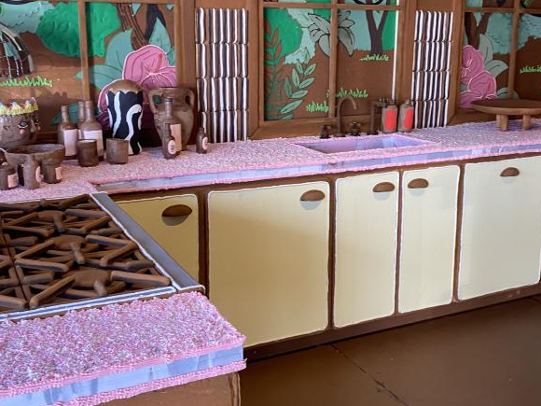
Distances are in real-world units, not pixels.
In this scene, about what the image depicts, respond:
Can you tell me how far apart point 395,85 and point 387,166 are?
2.99 ft

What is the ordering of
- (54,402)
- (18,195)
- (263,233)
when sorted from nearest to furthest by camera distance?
1. (54,402)
2. (18,195)
3. (263,233)

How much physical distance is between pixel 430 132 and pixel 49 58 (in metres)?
2.24

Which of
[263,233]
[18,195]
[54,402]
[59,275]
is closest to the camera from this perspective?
[54,402]

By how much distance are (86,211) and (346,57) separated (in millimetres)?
2207

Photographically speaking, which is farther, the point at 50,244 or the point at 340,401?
the point at 340,401

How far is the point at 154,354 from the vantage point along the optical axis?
1432 mm

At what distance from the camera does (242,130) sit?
12.8ft

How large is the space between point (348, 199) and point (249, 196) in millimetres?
541

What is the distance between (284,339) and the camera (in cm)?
352

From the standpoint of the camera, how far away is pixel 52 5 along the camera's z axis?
336 cm

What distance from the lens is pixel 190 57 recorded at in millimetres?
3673

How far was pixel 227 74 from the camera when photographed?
12.4ft

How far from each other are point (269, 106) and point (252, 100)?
0.14m

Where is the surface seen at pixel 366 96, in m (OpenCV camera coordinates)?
(0.59, -0.66, 4.24)

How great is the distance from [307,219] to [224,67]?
0.99 meters

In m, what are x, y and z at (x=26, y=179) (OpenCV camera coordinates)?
(-0.97, -0.09, 2.79)

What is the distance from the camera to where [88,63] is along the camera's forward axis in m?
3.48

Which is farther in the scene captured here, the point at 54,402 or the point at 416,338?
the point at 416,338

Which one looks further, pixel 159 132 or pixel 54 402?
pixel 159 132

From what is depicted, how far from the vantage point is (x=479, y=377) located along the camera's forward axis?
332cm

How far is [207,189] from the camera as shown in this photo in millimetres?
3179

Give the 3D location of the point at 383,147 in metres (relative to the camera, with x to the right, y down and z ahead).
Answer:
(0.67, -0.33, 4.07)
